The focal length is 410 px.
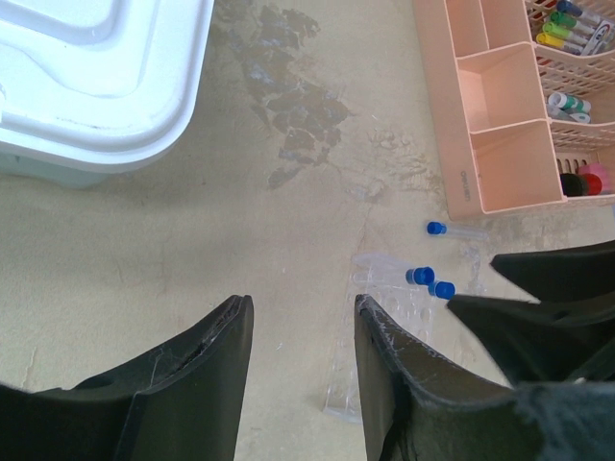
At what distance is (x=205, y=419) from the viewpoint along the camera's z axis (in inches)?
3.43

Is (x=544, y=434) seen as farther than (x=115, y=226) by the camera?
No

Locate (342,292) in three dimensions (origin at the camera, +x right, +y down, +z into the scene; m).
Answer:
(0.030, 0.053, 0.354)

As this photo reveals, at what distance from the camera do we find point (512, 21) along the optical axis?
416mm

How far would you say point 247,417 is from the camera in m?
0.298

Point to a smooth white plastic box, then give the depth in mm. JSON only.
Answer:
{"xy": [55, 78], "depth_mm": 135}

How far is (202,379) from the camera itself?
0.085 m

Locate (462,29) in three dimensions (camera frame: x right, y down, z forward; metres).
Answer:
(0.166, -0.215, 0.434)

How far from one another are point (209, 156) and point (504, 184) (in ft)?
1.029

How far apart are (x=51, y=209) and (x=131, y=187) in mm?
49

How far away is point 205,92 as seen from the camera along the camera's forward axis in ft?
1.055

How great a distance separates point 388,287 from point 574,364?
0.185m

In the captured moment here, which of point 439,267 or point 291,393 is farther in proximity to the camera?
point 439,267

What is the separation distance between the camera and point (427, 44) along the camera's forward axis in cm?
44.4

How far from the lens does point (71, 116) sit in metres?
0.133

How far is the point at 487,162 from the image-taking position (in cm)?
45.8

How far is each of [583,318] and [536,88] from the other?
0.979ft

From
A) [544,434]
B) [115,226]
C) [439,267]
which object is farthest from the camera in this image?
[439,267]
